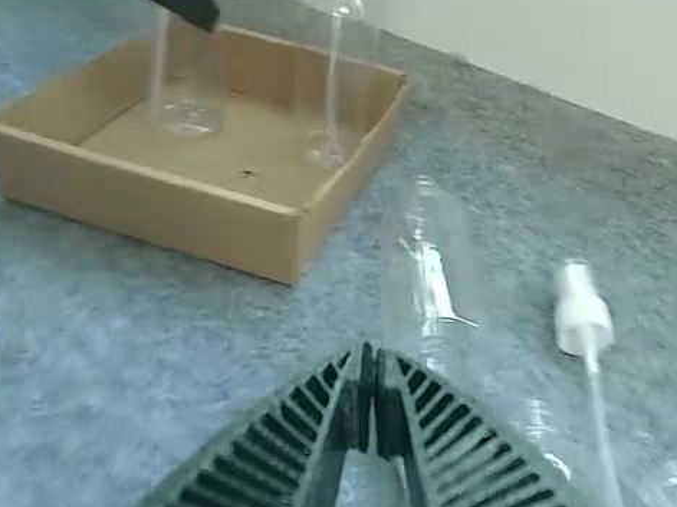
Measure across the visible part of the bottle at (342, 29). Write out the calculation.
Actual size ≈ 3.9 cm
Edge pixels: (298, 28), (377, 31)
Size in pixels = √((377 - 298)² + (31 - 28)²) = 79 px
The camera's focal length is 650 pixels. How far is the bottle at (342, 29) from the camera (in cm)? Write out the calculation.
Depth = focal length × actual size / size in pixels = 650 × 3.9 / 79 = 32.1 cm
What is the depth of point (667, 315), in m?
0.304
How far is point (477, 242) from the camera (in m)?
0.327
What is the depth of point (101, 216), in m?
0.288
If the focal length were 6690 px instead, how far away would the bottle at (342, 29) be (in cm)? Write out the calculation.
Depth = focal length × actual size / size in pixels = 6690 × 3.9 / 79 = 330.3 cm
